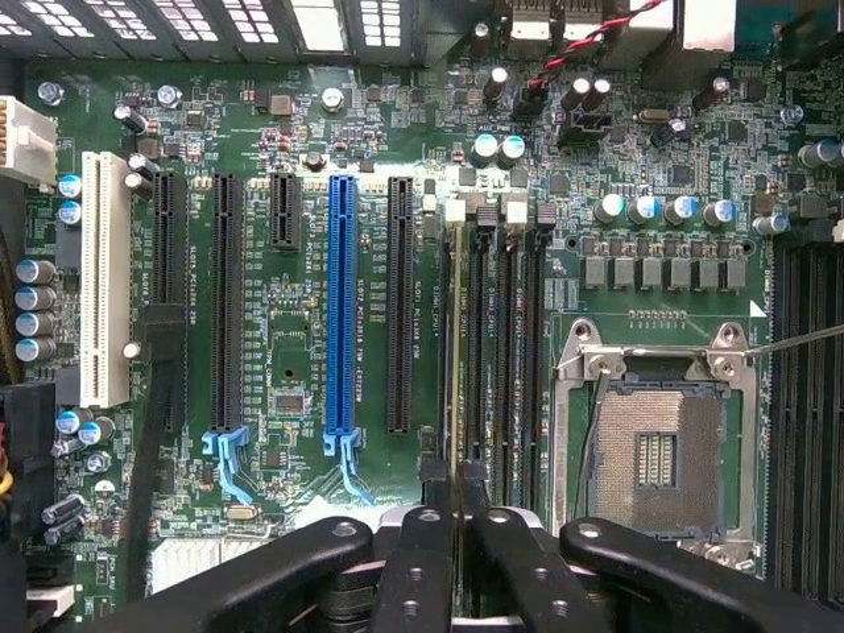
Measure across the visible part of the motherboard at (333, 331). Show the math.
Physical span: about 26.7 cm
Edge pixels: (33, 341), (771, 318)
Apparent span = sqrt((771 - 33)^2 + (341 - 318)^2) = 738 px
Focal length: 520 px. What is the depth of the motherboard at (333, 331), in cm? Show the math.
Depth = focal length * physical span / apparent span = 520 * 26.7 / 738 = 18.8 cm
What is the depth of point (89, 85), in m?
0.184
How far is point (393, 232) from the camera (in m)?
0.178
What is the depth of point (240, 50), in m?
0.178
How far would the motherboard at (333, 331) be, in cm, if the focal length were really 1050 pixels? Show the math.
Depth = focal length * physical span / apparent span = 1050 * 26.7 / 738 = 38.0 cm
